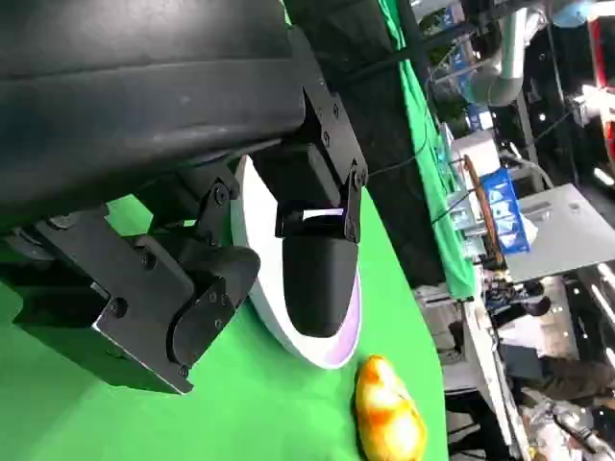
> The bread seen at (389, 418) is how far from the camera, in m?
0.327
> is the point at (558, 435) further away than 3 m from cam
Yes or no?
no
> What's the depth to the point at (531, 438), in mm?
2199
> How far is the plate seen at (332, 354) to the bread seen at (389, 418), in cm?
8.5
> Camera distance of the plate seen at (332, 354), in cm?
30.3
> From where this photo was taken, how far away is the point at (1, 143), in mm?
48
